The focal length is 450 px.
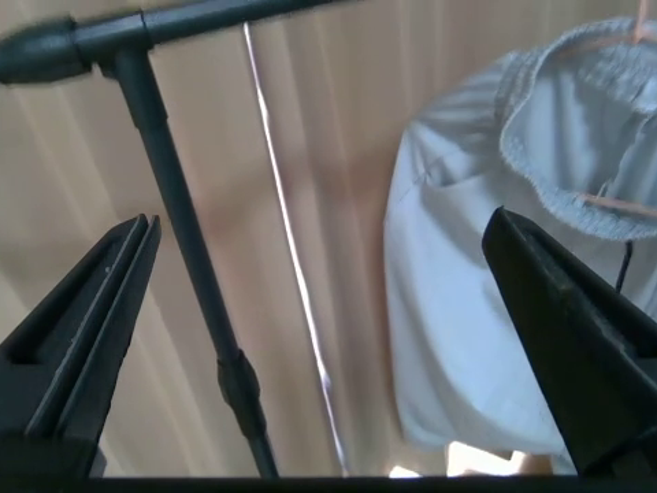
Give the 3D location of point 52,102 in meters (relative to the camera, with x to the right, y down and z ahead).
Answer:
(-0.272, -0.143, 0.410)

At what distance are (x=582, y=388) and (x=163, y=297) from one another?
532mm

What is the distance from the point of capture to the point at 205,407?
68.1cm

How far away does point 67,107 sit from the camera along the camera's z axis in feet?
1.370

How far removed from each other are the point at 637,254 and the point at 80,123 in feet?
1.697

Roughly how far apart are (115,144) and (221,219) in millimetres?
143

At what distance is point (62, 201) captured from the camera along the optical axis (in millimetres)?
455

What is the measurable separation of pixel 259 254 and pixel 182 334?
0.166 metres

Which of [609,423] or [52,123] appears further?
[52,123]

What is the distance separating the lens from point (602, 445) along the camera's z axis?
10.0 centimetres

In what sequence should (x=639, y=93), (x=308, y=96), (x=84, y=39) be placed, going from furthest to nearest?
(x=308, y=96) > (x=639, y=93) > (x=84, y=39)

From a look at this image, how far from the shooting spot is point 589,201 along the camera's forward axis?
0.397m

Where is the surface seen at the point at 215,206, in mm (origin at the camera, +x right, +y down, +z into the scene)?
(-134, -48, 513)

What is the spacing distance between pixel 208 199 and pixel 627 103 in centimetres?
40.1

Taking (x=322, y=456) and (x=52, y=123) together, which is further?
(x=322, y=456)

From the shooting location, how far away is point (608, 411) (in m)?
0.098

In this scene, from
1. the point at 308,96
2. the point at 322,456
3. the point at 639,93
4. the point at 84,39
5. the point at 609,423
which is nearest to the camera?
the point at 609,423

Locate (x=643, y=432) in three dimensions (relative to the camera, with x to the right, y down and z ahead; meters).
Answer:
(0.060, 0.036, 0.090)

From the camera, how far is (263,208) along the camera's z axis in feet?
1.733

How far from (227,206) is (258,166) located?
61 millimetres

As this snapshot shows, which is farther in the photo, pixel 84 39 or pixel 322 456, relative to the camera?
pixel 322 456

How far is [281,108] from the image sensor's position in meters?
0.475

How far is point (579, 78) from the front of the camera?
0.376 m
